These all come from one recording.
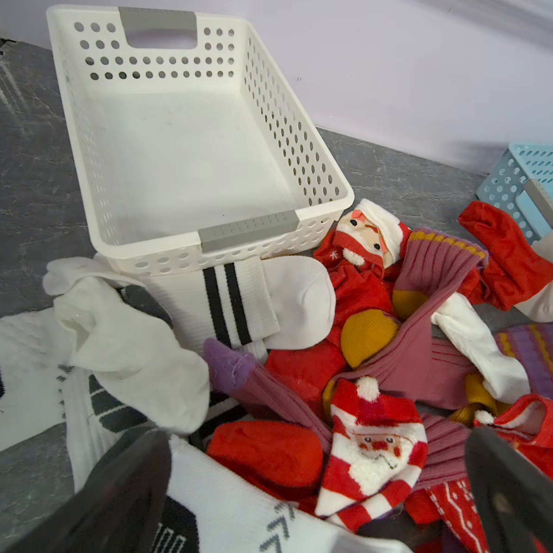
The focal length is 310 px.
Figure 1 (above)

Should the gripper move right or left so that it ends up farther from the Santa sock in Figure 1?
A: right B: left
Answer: B
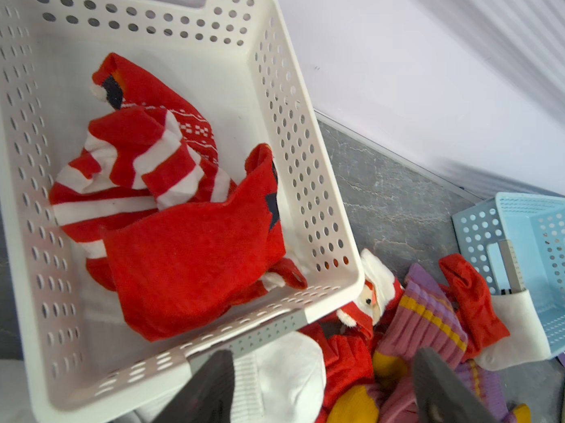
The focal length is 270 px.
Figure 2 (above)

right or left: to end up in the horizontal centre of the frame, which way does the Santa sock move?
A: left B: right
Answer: A
